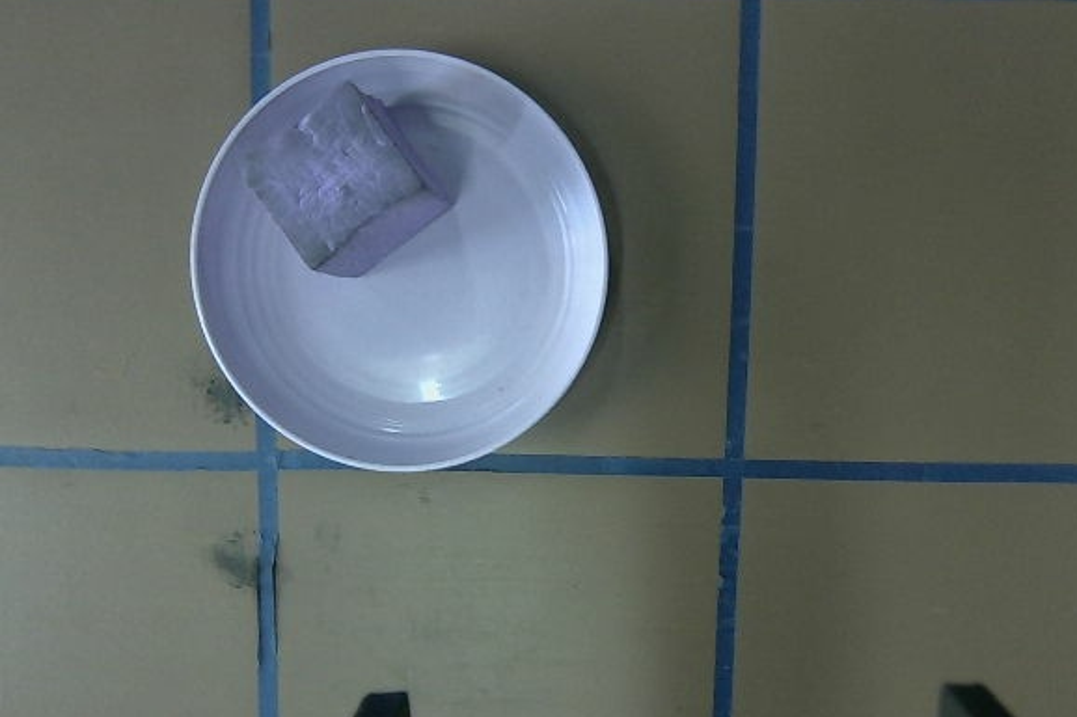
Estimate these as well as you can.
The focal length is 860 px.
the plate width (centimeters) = 19.9
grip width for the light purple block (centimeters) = 7.1
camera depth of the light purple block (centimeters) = 39.1
